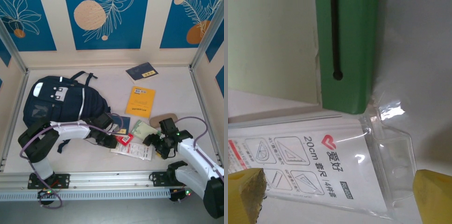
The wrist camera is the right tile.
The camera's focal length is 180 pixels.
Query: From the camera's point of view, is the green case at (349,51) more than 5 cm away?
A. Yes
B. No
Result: A.
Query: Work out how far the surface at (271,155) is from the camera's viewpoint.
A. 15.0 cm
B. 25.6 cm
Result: A.
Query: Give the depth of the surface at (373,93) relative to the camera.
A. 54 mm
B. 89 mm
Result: B.
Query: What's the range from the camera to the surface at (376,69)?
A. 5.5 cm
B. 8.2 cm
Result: B.
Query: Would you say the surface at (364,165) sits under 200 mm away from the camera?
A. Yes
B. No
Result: A.
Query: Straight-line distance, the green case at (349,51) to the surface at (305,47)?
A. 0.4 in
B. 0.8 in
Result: B.
